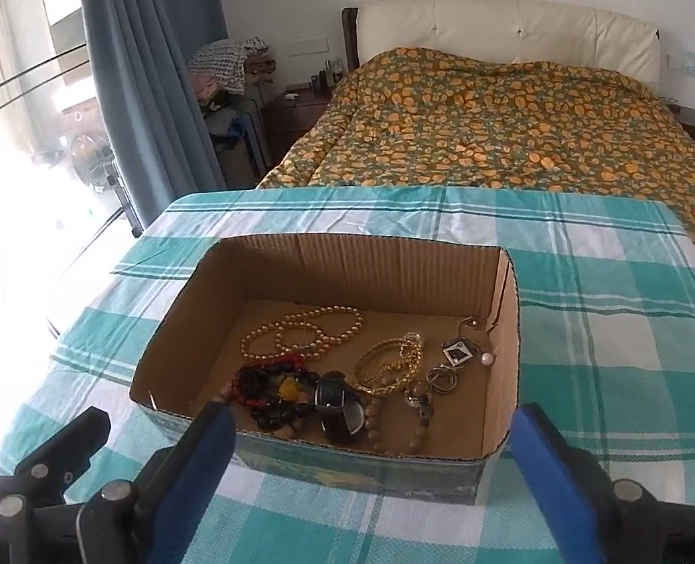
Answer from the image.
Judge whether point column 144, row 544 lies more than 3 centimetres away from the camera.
Yes
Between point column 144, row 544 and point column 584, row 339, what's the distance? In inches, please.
15.2 inches
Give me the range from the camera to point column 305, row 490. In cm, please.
28.4 centimetres
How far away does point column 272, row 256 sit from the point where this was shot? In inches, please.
15.6 inches
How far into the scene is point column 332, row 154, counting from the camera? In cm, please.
138.0 centimetres
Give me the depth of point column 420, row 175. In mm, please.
1187 millimetres
